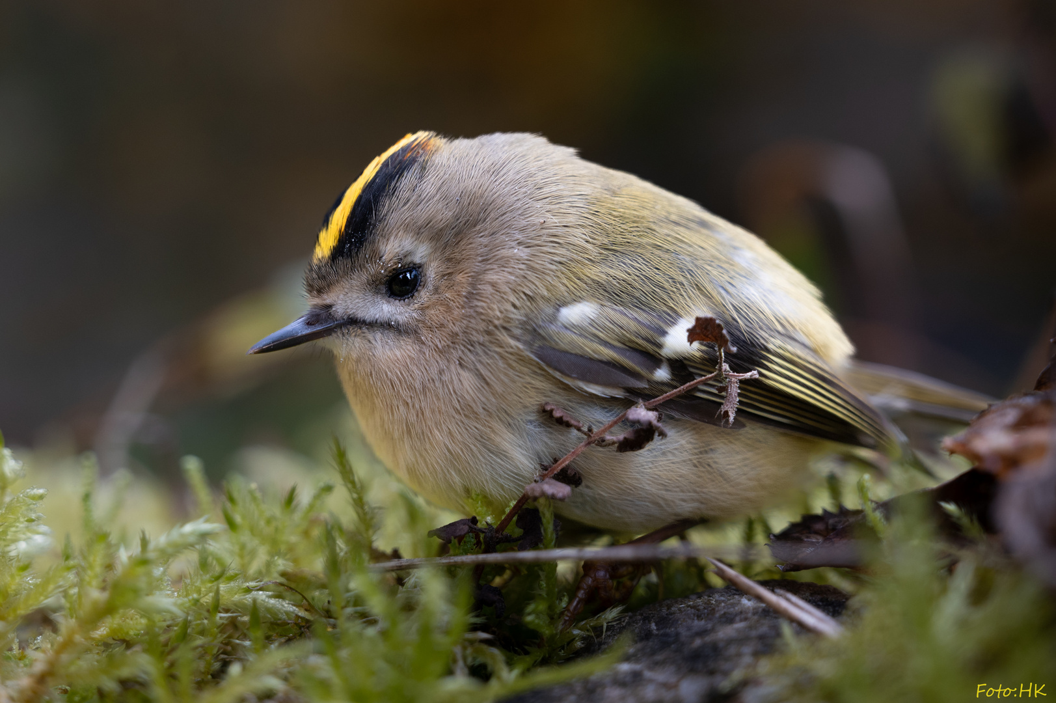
Estimate the distance between the camera and the goldcrest bird. 10.9 cm
Estimate the distance between the camera and point (535, 403). 10.7 cm
Estimate the distance between the camera and point (907, 414). 14.9 cm
